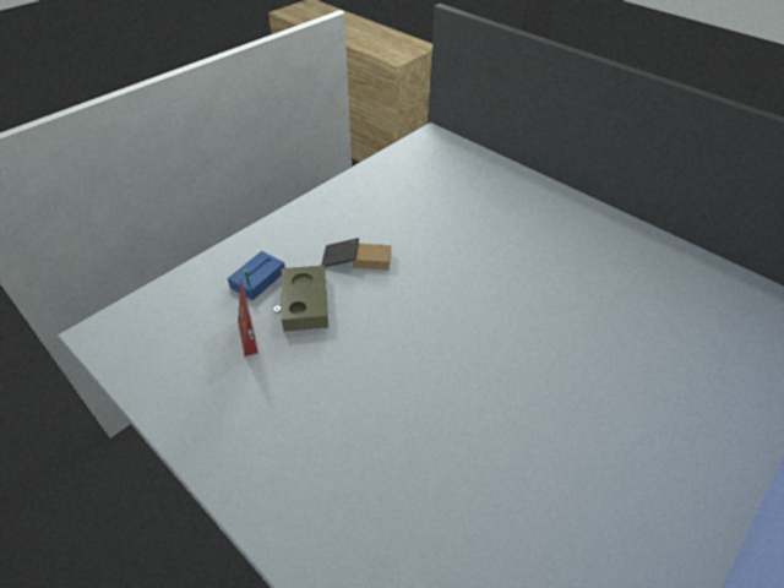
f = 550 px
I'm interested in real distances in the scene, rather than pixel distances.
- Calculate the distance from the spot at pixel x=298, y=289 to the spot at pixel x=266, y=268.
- 96 mm
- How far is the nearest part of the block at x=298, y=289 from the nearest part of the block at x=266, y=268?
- 12 mm
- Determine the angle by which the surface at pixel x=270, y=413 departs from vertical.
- 90 degrees
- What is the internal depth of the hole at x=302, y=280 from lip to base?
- 9 mm
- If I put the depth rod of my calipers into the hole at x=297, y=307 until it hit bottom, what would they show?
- 14 mm
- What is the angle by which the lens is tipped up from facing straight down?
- 44 degrees
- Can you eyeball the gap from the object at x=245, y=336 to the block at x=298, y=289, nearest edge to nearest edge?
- 52 mm
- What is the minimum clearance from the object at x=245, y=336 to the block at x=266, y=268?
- 45 mm
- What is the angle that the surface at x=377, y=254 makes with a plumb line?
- 89 degrees
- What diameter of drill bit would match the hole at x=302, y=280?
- 43 mm
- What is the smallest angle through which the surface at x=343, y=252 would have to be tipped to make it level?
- 21 degrees
